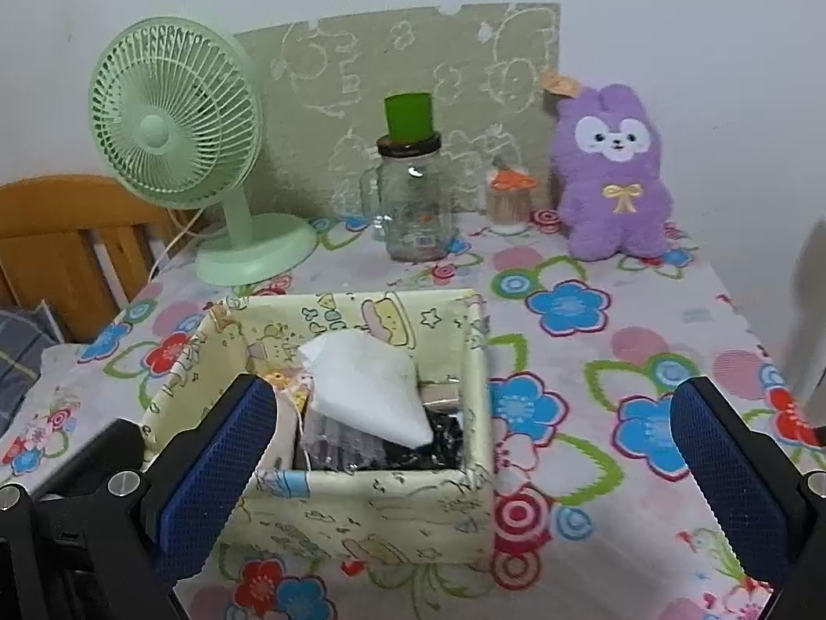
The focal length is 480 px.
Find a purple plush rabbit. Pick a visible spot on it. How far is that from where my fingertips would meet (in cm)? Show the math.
Where the fingertips would meet: pixel (476, 375), depth ≈ 12.9 cm
Purple plush rabbit: pixel (614, 172), depth ≈ 52.2 cm
Ahead = object depth - fingertip depth = 52.2 - 12.9 = 39.3 cm
Right of the fingertips ≈ 15.8 cm
Down from the fingertips ≈ -11.6 cm
Total distance = √(ahead² + right² + down²) = √(39.3² + 15.8² + (-11.6)²) = 43.9 cm
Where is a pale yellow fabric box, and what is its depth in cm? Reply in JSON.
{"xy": [398, 506], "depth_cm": 19.8}
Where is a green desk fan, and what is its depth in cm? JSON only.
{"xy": [178, 128], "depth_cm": 40.0}
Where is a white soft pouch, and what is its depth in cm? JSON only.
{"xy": [366, 384], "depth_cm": 26.5}
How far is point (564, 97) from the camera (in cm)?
58.0
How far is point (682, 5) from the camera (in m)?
0.538
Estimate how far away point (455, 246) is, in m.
0.587
